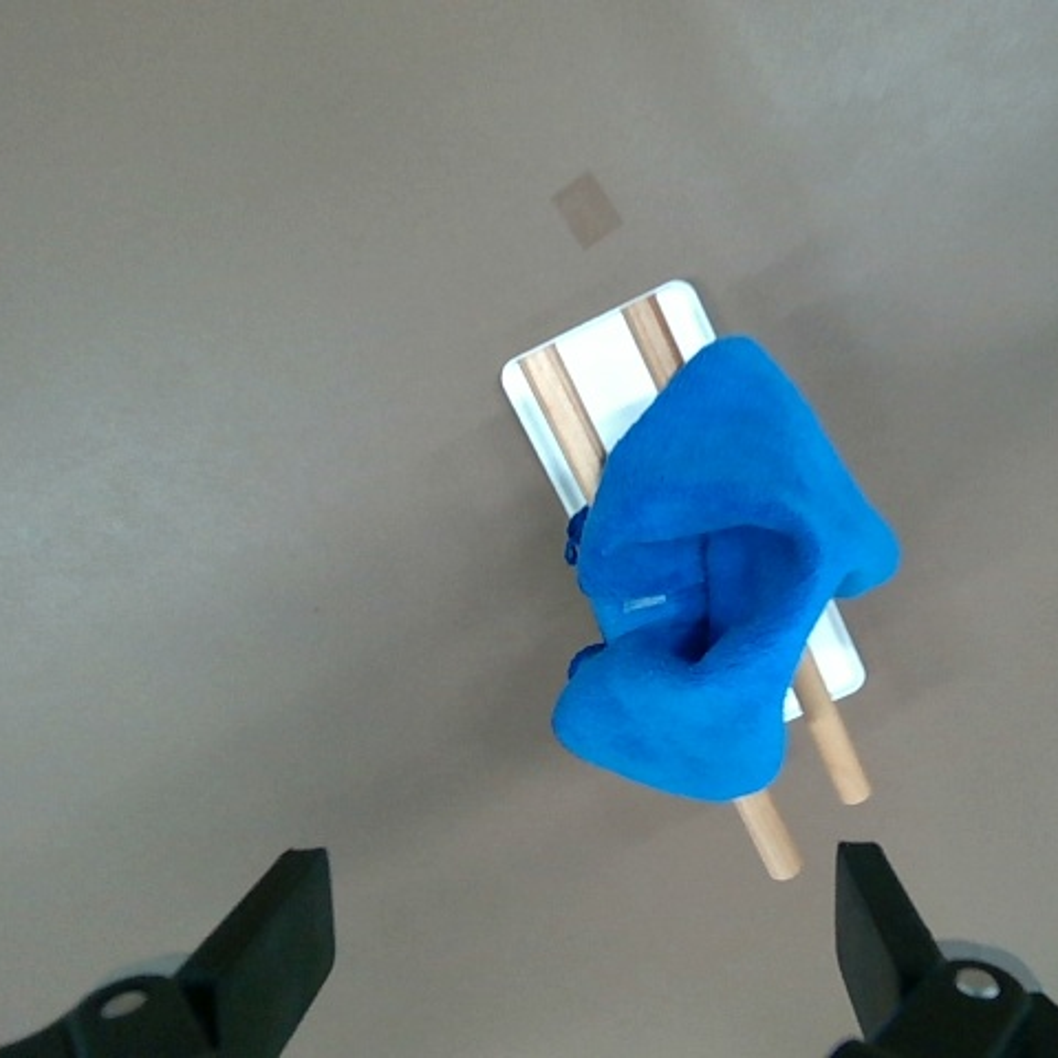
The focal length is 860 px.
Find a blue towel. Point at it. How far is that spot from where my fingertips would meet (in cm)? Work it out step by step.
Where the fingertips would meet: pixel (588, 861), depth ≈ 16.4 cm
Blue towel: pixel (726, 527), depth ≈ 27.5 cm
Ahead = object depth − fingertip depth = 27.5 − 16.4 = 11.1 cm
Right of the fingertips ≈ 3.7 cm
Down from the fingertips ≈ -6.6 cm
Straight-line distance = √(ahead² + right² + down²) = √(11.1² + 3.7² + (-6.6)²) = 13.4 cm
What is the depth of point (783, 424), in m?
0.28
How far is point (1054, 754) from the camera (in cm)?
49.4
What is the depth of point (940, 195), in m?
0.42
